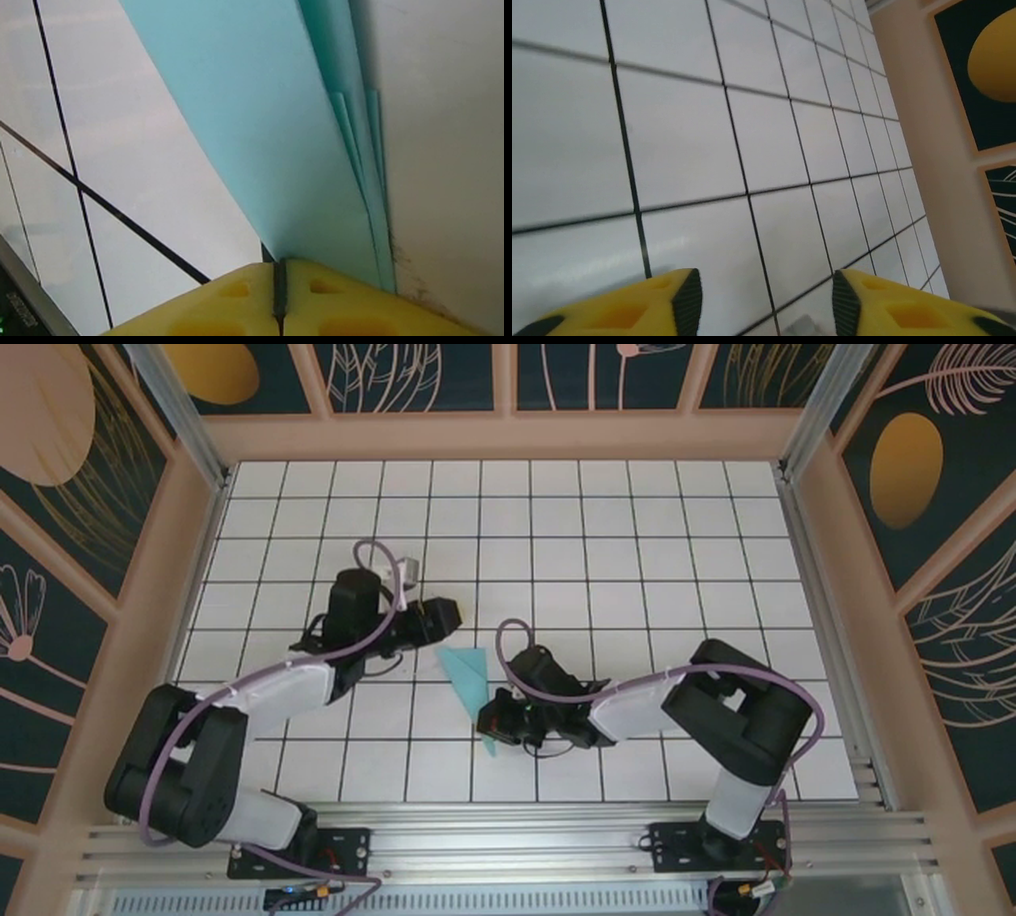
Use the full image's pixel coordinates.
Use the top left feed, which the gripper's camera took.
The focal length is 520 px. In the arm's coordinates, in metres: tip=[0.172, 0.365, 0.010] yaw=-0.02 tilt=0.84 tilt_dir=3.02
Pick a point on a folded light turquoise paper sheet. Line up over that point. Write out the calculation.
Folded light turquoise paper sheet: pixel (206, 3)
Spot straight below the gripper: (298, 281)
Error right in the image ≈ -0.011 m
Error up in the image ≈ 0.051 m
Image right, in the arm's axes = (cos(yaw), sin(yaw)) = (cos(-0.02), sin(-0.02)) = (1.000, -0.020)
Image up, in the arm's axes = (-sin(yaw), cos(yaw)) = (0.020, 1.000)
Move = error right × image right + error up × image up = -0.011 × (1.000, -0.020) + 0.051 × (0.020, 1.000) = (-0.010, 0.051) m
Goal = tip + move = (0.172, 0.365) + (-0.010, 0.051) = (0.162, 0.416) m
Length of the move = √((-0.010)² + 0.051²) = 0.052 m
Lined up already (within 0.02 m)? 0.052 ≥ 0.02, so no
